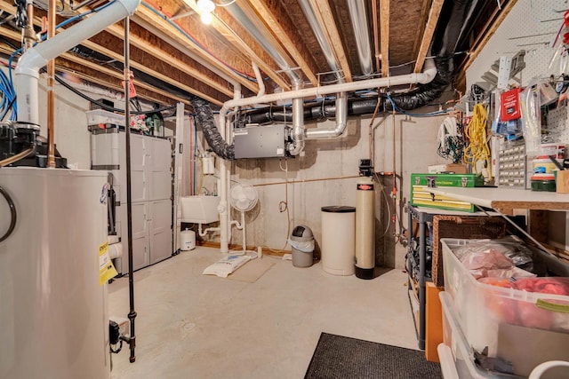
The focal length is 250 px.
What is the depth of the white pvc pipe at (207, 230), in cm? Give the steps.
Edge pixels: (198, 227), (219, 230)
True span ≈ 37.2 cm
Span in the image = sqrt((219 - 198)^2 + (230 - 227)^2) = 21 px
Distance from the camera = focal length * true span / span in the image = 250 * 37.2 / 21 = 442.9 cm
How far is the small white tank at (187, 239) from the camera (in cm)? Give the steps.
Edge pixels: (187, 228), (187, 251)
True span ≈ 37.3 cm
Span in the image = 251 - 228 = 23 px
Distance from the camera = focal length * true span / span in the image = 250 * 37.3 / 23 = 405.4 cm
